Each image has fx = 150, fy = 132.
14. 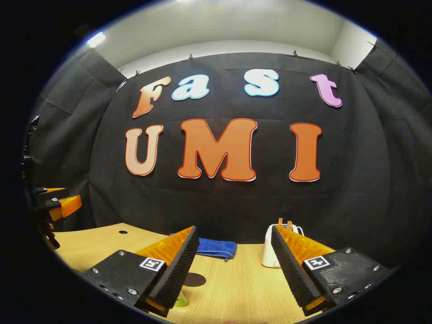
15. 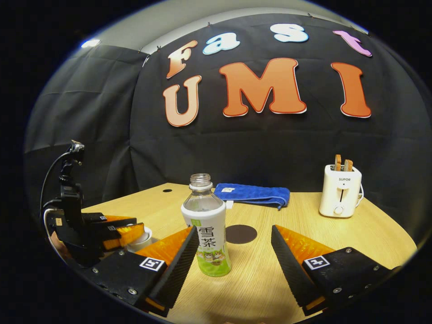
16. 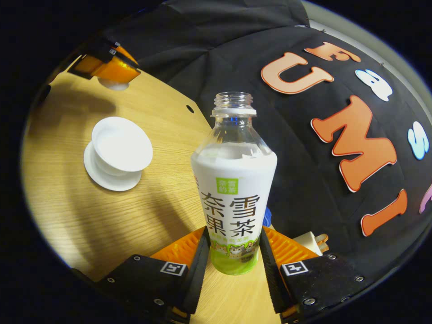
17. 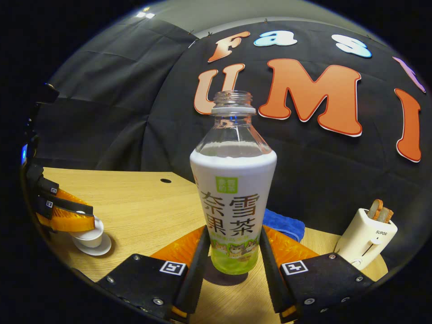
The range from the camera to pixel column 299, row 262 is 56 millimetres.
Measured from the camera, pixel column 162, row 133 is 760 millimetres away.
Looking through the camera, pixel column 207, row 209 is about 95 millimetres away.
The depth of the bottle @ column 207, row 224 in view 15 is 161 millimetres.
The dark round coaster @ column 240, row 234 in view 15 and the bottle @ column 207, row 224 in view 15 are 227 millimetres apart.
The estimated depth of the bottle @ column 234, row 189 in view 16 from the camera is 78 millimetres.
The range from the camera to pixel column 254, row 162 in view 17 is 74 millimetres.
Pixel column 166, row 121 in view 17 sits 746 millimetres from the camera.
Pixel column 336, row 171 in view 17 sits 364 millimetres from the camera.
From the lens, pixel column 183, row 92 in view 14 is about 748 millimetres away.
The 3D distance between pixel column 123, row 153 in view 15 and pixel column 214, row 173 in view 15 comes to 673 millimetres.
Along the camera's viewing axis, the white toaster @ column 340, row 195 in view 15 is 276 millimetres out.
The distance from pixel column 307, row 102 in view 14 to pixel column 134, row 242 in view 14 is 1184 millimetres.
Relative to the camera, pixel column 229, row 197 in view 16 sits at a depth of 81 millimetres.
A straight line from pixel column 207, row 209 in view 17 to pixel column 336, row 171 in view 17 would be 495 millimetres long.
